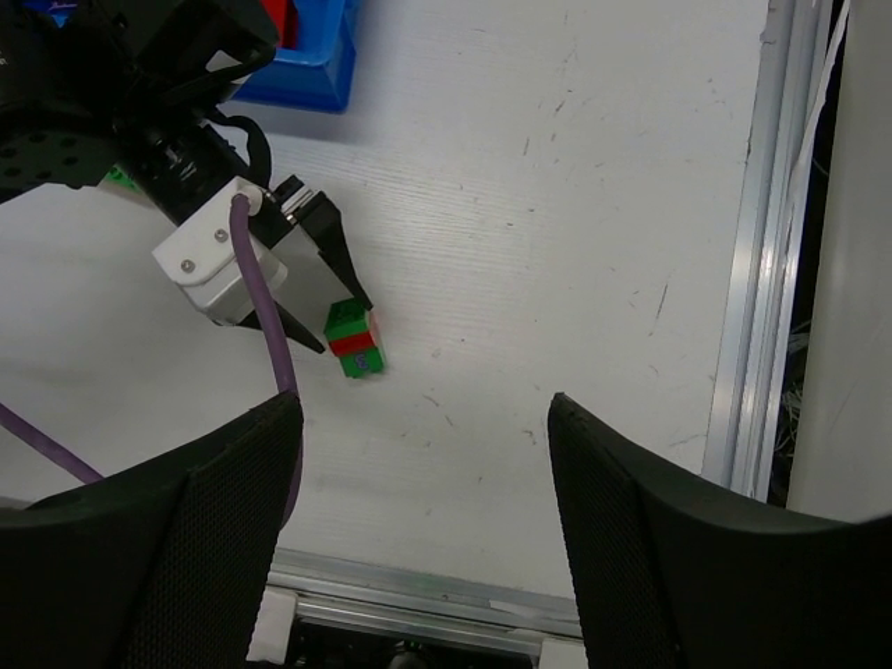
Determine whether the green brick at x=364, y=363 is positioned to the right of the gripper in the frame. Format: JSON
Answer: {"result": false}
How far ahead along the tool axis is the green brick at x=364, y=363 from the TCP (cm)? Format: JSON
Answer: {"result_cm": 17.6}
